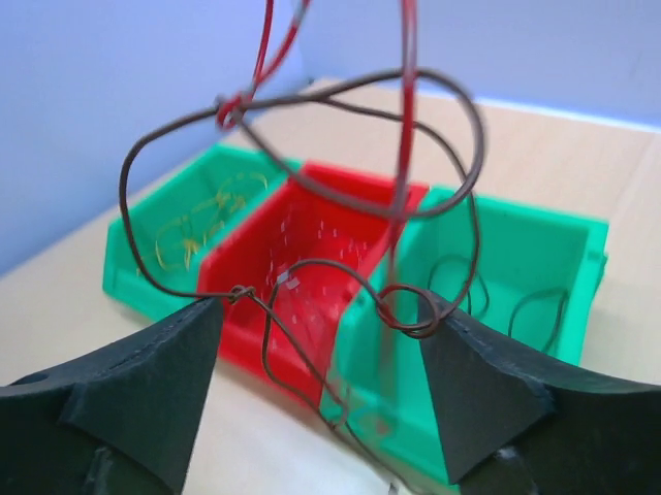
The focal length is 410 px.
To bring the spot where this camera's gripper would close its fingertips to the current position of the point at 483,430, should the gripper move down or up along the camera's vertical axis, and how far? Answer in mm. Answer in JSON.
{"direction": "down", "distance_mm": 19}

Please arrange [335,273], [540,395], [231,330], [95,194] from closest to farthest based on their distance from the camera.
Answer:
[540,395] < [231,330] < [335,273] < [95,194]

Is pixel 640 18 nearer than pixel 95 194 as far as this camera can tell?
Yes

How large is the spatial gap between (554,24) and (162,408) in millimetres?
559

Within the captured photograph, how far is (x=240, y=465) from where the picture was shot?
26.1 centimetres

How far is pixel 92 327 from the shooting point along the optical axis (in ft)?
1.227

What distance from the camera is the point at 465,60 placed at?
22.04 inches

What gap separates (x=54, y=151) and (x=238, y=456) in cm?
45.5

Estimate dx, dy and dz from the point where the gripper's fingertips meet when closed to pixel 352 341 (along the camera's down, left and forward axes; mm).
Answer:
(33, -17, 85)

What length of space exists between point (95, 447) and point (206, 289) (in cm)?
23.4

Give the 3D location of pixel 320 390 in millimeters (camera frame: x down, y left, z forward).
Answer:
(85, 7, 246)

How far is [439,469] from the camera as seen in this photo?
0.207m

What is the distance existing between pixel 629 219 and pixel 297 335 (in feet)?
1.018

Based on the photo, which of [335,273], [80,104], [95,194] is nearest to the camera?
[335,273]

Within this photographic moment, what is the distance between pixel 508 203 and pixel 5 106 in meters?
0.538

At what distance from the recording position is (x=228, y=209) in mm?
429

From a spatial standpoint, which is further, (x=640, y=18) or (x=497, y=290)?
(x=640, y=18)

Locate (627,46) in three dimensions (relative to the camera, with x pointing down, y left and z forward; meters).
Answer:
(-0.220, -0.319, 0.436)

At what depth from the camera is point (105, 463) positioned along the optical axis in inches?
2.93

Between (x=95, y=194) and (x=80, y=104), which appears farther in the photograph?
(x=95, y=194)

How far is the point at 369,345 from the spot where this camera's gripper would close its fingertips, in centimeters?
12.2

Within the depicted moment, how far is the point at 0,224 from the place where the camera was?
19.20 inches

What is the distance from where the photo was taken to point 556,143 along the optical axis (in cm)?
46.3

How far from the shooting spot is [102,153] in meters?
0.549

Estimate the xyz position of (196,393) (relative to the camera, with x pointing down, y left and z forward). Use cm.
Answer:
(4.3, 4.1, 12.2)

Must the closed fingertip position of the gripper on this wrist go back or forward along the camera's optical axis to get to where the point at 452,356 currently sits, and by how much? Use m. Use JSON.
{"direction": "back", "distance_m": 0.042}

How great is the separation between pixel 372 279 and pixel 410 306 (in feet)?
0.239
